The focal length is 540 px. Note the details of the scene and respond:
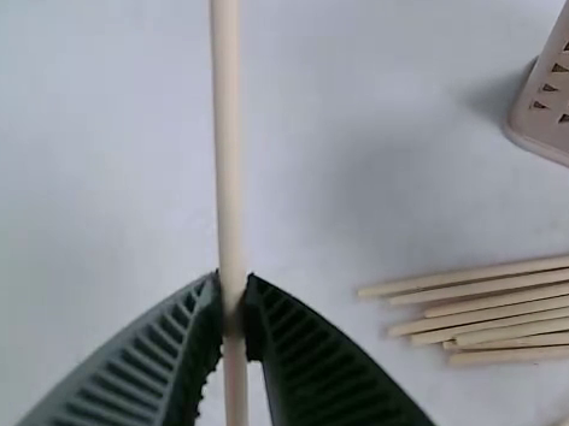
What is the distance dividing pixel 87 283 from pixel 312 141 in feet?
0.512

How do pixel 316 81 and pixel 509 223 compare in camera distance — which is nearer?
pixel 509 223

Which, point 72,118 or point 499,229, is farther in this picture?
point 72,118

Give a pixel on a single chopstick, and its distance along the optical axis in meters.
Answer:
(223, 83), 0.113 meters

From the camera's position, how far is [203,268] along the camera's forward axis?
30.5 centimetres

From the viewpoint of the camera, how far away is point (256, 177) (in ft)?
1.063

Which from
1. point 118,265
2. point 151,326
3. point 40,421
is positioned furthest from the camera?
point 118,265

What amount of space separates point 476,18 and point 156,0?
222 mm

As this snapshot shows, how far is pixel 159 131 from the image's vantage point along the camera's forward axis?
344 millimetres

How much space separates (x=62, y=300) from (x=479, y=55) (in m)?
0.289

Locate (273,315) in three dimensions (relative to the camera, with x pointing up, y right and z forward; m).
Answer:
(-0.022, -0.002, 0.117)

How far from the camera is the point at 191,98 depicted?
352mm

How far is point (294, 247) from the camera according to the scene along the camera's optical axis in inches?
11.97

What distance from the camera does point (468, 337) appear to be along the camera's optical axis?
271 mm

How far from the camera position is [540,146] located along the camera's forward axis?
1.005 feet

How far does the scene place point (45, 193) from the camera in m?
0.335

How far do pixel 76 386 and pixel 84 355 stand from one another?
0.721 feet

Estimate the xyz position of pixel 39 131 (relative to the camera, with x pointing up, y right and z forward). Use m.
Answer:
(0.054, -0.163, 0.354)
